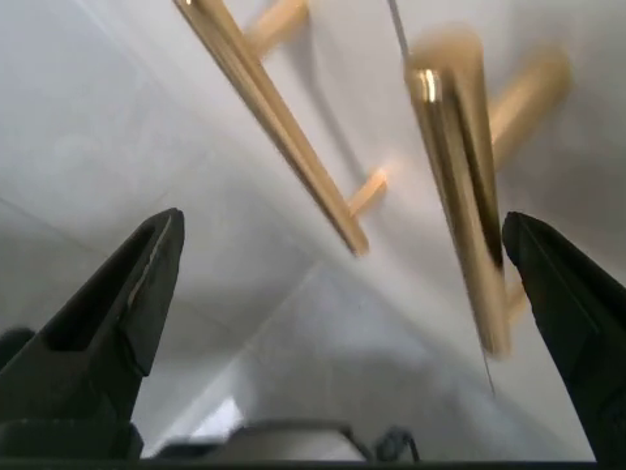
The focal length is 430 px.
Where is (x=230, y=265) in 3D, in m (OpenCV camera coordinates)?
(-0.150, 0.055, 0.781)

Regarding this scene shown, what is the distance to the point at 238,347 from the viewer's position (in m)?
0.913

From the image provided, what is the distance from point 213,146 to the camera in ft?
2.094

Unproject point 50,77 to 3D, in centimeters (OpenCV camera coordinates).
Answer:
(-29.7, -17.8, 48.2)

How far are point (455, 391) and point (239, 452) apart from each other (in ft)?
1.164

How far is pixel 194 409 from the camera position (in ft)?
3.043

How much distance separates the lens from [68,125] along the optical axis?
51.8cm

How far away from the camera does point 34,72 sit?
18.56 inches

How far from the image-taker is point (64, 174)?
0.542 meters

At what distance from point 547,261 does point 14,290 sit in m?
0.669

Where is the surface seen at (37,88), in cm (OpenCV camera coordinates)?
(-31.1, -16.6, 48.0)

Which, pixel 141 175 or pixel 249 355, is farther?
pixel 249 355

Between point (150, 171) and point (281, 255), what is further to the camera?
point (281, 255)

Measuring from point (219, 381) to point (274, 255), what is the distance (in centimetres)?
32.4

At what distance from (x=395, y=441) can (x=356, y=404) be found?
0.781 feet

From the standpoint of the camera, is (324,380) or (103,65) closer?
(103,65)

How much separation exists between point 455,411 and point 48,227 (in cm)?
65.8

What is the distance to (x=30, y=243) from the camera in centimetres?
56.2

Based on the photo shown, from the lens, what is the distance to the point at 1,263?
0.553m

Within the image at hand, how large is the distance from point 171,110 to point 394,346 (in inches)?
21.14

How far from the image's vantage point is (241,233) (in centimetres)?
76.1
